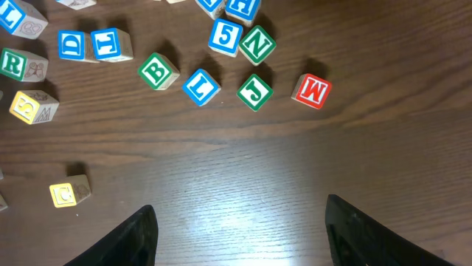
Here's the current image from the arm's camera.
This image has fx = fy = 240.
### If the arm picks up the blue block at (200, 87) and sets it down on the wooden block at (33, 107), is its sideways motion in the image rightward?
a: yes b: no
b

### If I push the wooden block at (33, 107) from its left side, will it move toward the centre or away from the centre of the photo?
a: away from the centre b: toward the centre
b

